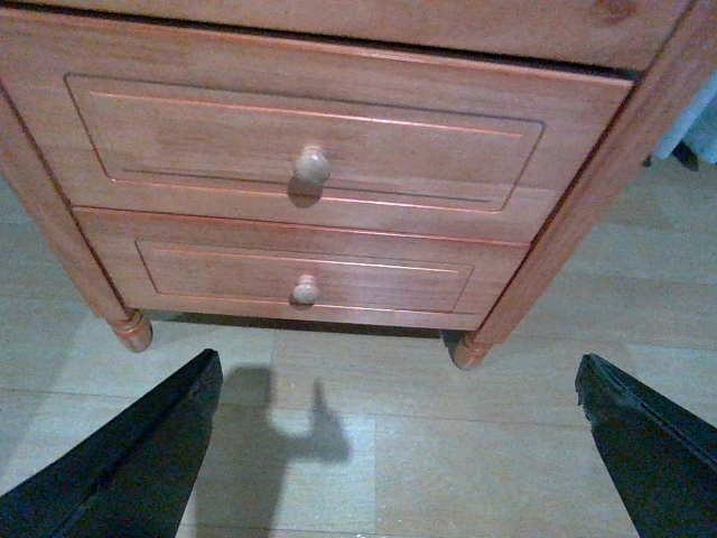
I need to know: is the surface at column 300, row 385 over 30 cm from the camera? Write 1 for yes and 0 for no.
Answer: 1
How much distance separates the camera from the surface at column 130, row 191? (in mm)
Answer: 323 mm from the camera.
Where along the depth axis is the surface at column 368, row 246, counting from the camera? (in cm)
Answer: The depth is 37.1 cm.
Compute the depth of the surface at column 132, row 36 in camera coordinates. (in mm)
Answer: 234 mm or so.
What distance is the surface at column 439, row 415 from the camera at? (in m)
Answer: I'd say 0.539 m.
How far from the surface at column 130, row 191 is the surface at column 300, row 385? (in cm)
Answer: Roughly 31.1 cm in a straight line.
